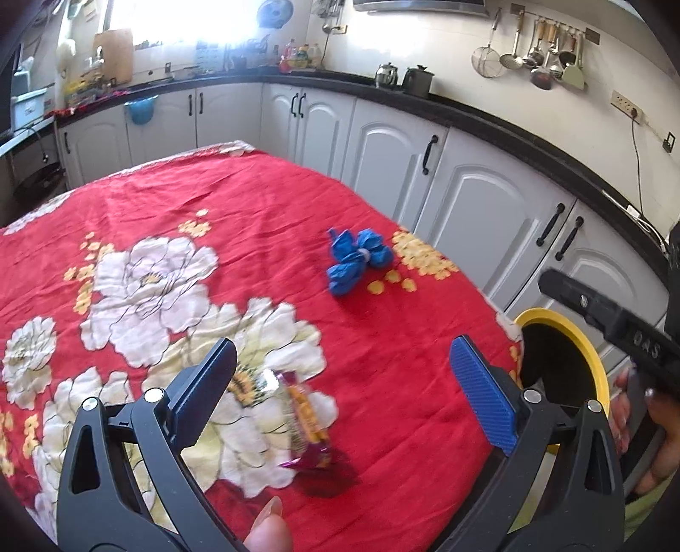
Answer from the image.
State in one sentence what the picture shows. The picture shows a gripper in front of a kitchen table covered with a red flowered cloth, on which a colourful wrapper and a knotted blue item are lying.
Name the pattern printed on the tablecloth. Large flowers
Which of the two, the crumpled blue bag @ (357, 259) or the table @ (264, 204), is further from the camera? The table.
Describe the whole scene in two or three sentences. A table with a red floral cloth stands in a kitchen, with a knotted blue item and a colourful wrapper lying on it. Behind it, white cabinets with black handles run beneath a dark countertop, and utensils hang on the wall. Dark gripper jaws with blue pads reach in from the bottom, and a yellow-rimmed container is at the right.
